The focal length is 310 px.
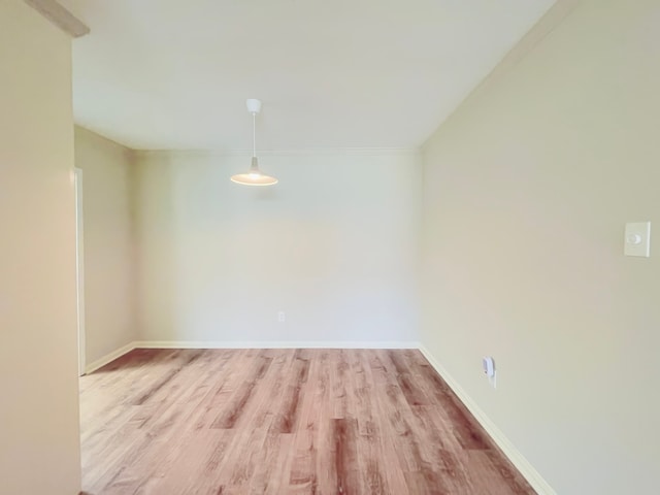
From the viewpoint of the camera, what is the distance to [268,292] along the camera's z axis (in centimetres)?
395

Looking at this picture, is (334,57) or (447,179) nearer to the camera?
(334,57)

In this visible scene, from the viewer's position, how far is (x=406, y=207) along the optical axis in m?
3.88

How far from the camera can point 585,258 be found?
4.46ft

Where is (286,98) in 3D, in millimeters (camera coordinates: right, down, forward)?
(-338, -1148, 2424)

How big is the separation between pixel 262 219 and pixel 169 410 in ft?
7.26

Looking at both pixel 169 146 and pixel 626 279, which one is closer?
pixel 626 279

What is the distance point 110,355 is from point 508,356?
3.97 metres

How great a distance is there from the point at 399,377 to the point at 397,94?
2.55 m

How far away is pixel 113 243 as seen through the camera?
11.8ft

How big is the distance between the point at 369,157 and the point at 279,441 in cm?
308

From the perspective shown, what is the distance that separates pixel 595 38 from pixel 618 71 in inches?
8.7

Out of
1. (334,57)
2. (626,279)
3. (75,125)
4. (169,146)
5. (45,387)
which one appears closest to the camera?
(626,279)

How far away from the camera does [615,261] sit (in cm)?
122

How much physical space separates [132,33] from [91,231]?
2.35 metres

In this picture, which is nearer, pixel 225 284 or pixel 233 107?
pixel 233 107

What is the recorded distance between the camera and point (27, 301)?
1.37m

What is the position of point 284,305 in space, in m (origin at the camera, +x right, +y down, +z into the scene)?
(-0.58, 0.73, 3.95)

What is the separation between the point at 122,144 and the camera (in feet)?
12.1

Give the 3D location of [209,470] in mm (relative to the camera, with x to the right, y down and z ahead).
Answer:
(-709, 1317, 1856)

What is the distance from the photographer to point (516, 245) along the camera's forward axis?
1854mm

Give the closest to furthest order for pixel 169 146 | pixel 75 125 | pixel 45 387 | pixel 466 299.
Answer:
pixel 45 387 < pixel 466 299 < pixel 75 125 < pixel 169 146

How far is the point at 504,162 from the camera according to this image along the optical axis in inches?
77.9
